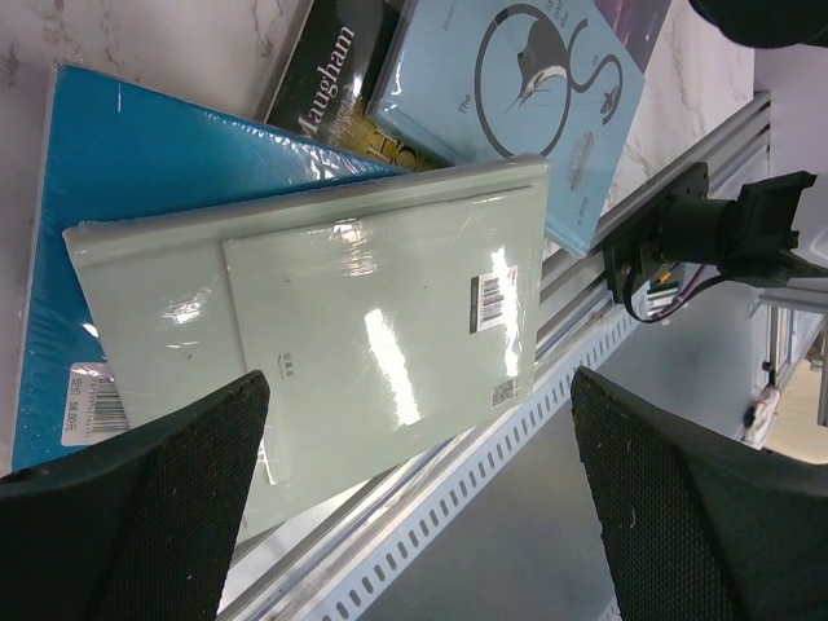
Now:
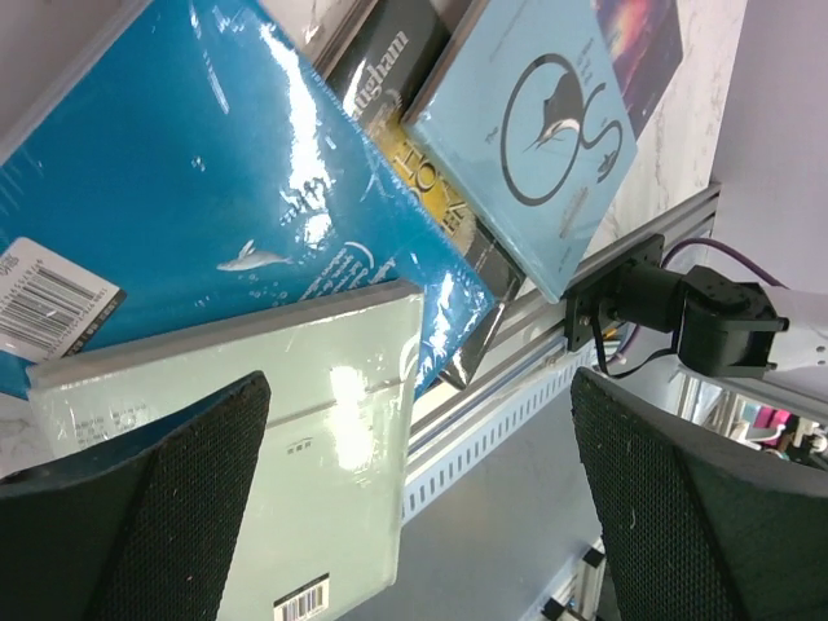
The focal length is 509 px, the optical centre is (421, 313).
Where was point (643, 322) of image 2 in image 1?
[696, 259]
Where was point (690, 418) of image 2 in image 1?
[788, 351]
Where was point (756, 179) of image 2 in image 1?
[811, 75]
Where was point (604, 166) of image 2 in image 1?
[607, 105]
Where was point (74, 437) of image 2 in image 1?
hidden
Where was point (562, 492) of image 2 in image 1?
hidden
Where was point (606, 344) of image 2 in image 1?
[662, 290]
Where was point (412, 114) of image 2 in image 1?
[374, 103]
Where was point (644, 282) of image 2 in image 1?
[686, 217]
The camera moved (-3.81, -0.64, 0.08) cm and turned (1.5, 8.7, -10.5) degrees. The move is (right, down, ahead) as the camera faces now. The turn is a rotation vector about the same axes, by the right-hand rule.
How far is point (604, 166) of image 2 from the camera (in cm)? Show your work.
Same point in image 1: (607, 105)
Lens distortion: small
Without the rotation = (607, 105) rotated by (-1.5, -8.7, 10.5) degrees = (554, 158)
Shift in x = 554 - 604 = -50 px
Pixels from centre = 554 - 421 = 133 px
Depth = (focal length * move right - pixels from centre * move ahead) / shift = (509 * (-3.81) - 133 * 0.08) / (-50) = (-1939.29 - 10.64) / (-50) = -1949.93 / (-50) = 39.0 cm
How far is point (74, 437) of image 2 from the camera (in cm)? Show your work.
Same point in image 1: hidden, so can't triangulate
Depth ~ 16.5 cm
